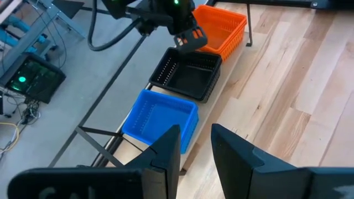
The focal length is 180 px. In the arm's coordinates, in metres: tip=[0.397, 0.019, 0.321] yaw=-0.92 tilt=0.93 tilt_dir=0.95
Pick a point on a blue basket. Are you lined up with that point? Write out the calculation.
Blue basket: pixel (161, 117)
Where the gripper would land if lowered vertically: (241, 183)
Error right in the image ≈ -0.170 m
Error up in the image ≈ 0.157 m
Image right, in the arm's axes = (cos(yaw), sin(yaw)) = (cos(-0.92), sin(-0.92)) = (0.606, -0.796)
Image up, in the arm's axes = (-sin(yaw), cos(yaw)) = (0.796, 0.606)
Move = error right × image right + error up × image up = -0.170 × (0.606, -0.796) + 0.157 × (0.796, 0.606) = (0.022, 0.230) m
Goal = tip + move = (0.397, 0.019) + (0.022, 0.230) = (0.419, 0.249) m
Length of the move = √(0.022² + 0.230²) = 0.231 m
Lined up (within 0.02 m)? 0.231 ≥ 0.02, so no
